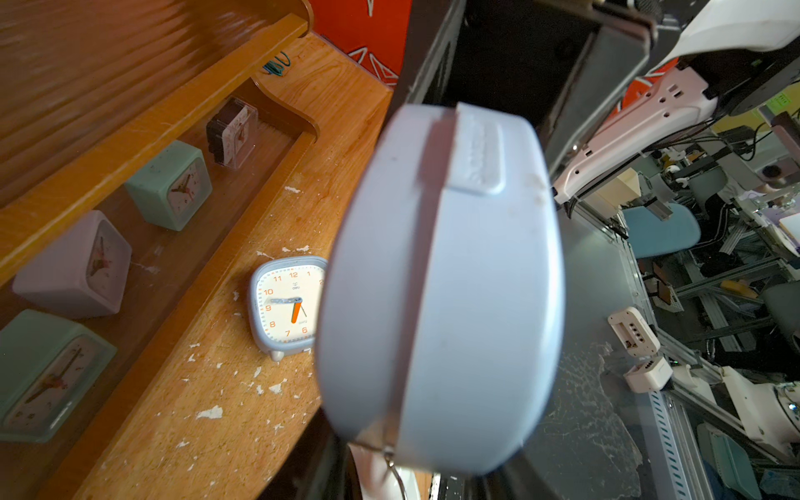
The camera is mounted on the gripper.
Would moving the gripper left in the camera's view bring it closer to the clock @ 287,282? -> yes
From the camera's view, to sweep the teal cube @ 168,188 away from the gripper, do you sweep to the left? -> yes
Suppose a robot must pull the teal cube @ 168,188, not push it, so it ends up further off-centre in the image. Which side of the teal cube @ 168,188 should the gripper hold, left or right? -> left
